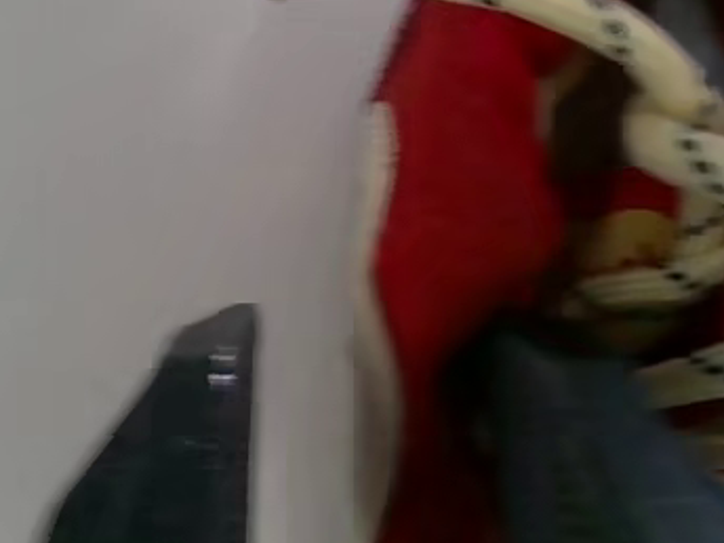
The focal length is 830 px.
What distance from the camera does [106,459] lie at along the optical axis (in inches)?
2.69

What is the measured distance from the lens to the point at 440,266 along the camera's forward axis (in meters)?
0.085

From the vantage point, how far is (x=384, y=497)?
0.087 meters

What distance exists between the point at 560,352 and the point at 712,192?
22mm

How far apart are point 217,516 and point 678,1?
0.082m

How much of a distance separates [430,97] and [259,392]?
4.0 centimetres

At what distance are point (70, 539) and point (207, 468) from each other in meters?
0.012

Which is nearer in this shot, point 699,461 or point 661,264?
point 699,461

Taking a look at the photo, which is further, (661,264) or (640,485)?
(661,264)

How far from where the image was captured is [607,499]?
0.066 m

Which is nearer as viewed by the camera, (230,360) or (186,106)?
(230,360)

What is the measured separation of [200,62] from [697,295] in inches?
2.65

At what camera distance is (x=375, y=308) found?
87mm

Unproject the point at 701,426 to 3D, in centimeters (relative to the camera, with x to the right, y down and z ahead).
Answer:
(3.5, 1.6, 9.0)

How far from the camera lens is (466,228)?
0.277 ft

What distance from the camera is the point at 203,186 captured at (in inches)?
4.20

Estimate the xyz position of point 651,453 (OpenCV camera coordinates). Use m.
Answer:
(0.023, 0.015, 0.069)

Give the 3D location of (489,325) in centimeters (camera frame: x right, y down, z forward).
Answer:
(1.3, 0.6, 9.0)

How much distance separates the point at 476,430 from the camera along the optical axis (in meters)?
0.091

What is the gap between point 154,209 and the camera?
4.18 inches
